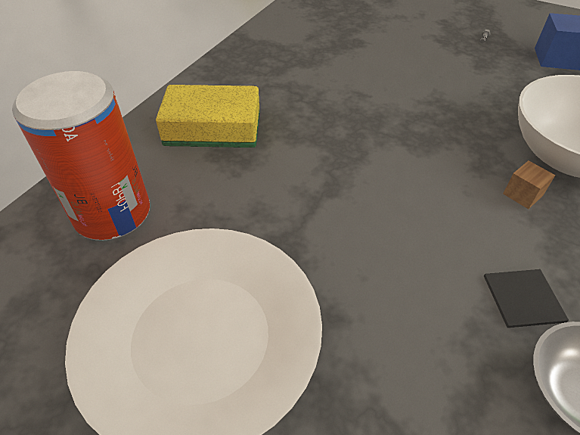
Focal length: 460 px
Compared with the can at (84, 152), is the cube at (565, 41) farther from the camera? Answer yes or no. Yes
Which one's nearer, the tile at (525, 298) or the sponge at (209, 116)? The tile.
How far does the camera sit from pixel (309, 302) (centimeters)? Somewhere near 32.4 cm.
For the log: distance between the cube at (565, 41) and the tile at (525, 298) (centimeters)? roughly 36.5 cm
If I drew a straight line from the can at (84, 152) to the sponge at (209, 116), how long would it be (centimeters)? 15.4 cm
How far off is pixel (494, 365) from pixel (494, 132) (centimeters)? Somewhere around 26.5 cm.
